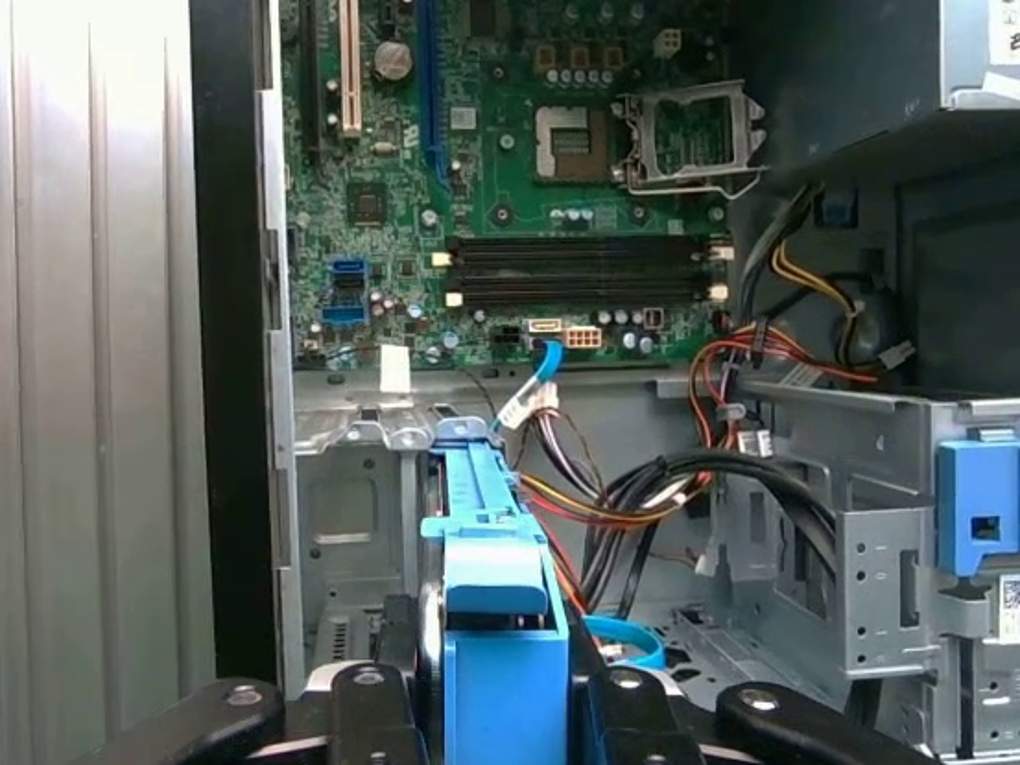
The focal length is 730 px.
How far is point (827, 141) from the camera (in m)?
0.323
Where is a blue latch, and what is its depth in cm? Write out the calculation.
Pixel: (974, 504)
Opposite edges: (977, 439), (977, 574)
Size in pixels = 574 - 439 = 135 px
Physical size ~ 4.7 cm
Distance = focal length * physical size / size in pixels = 730 * 4.7 / 135 = 25.4 cm
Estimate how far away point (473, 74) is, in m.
0.385
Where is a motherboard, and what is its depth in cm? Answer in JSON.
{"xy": [559, 144], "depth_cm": 38.9}
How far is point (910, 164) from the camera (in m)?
0.353
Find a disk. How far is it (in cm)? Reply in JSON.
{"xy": [495, 596], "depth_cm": 11.7}
